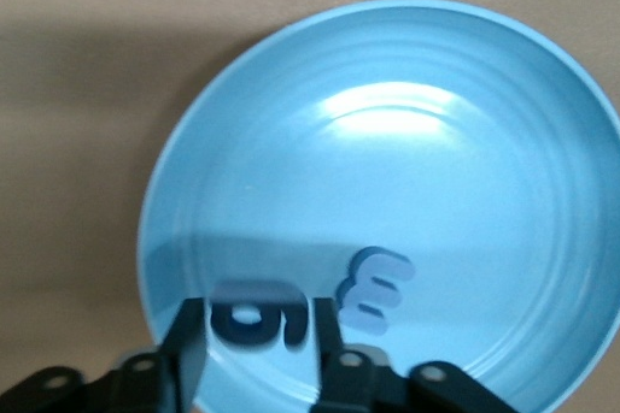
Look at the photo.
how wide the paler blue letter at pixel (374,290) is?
2.6 centimetres
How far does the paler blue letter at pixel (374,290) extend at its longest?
3.8 centimetres
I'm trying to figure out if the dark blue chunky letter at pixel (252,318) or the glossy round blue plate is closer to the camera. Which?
the dark blue chunky letter
